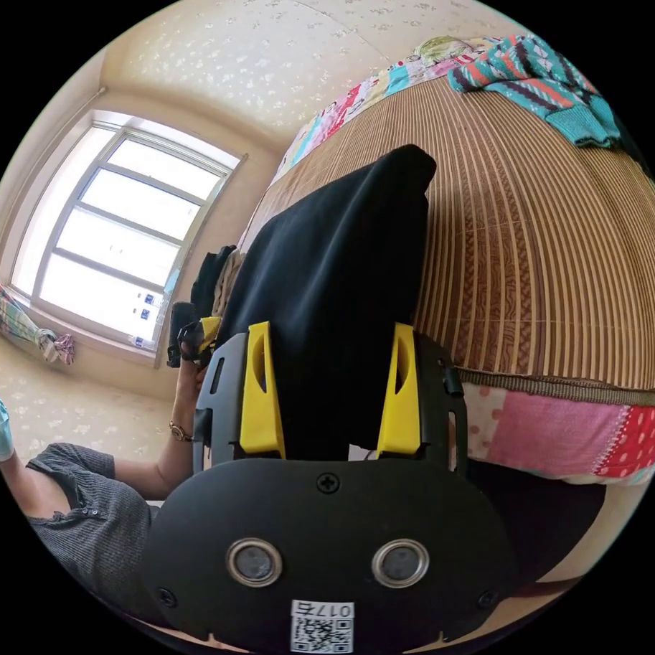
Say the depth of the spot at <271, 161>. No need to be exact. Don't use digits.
One hundred seventy-two centimetres.

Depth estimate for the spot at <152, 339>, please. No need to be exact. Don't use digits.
One hundred forty-six centimetres.

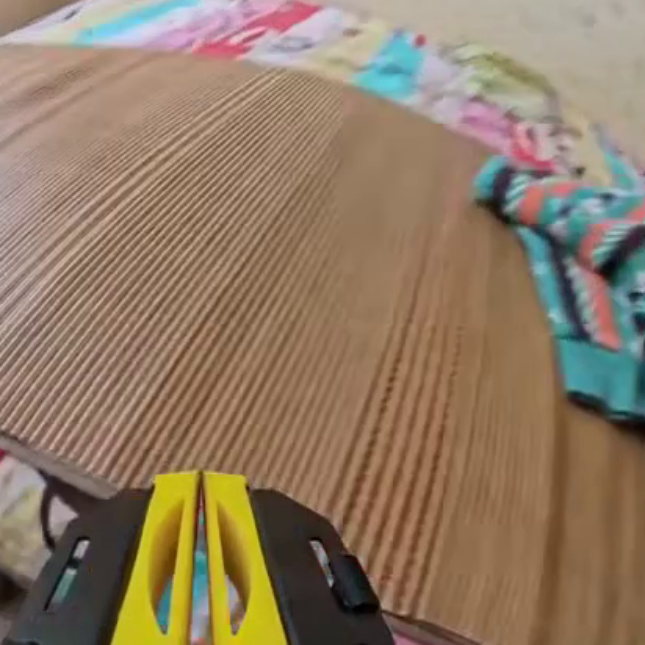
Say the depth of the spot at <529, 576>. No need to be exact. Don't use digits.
Thirty-five centimetres.

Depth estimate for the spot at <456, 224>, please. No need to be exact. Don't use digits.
Sixty-seven centimetres.

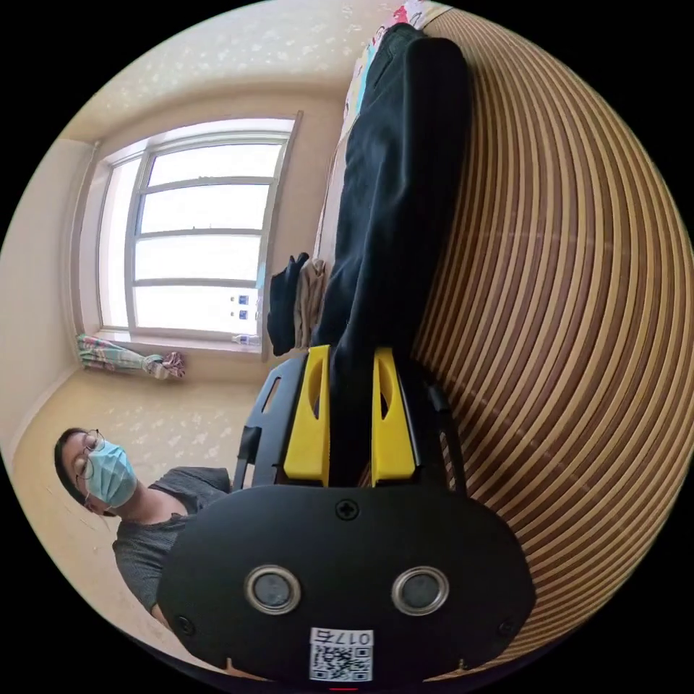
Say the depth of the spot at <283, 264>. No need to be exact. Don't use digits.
One hundred fifty-four centimetres.

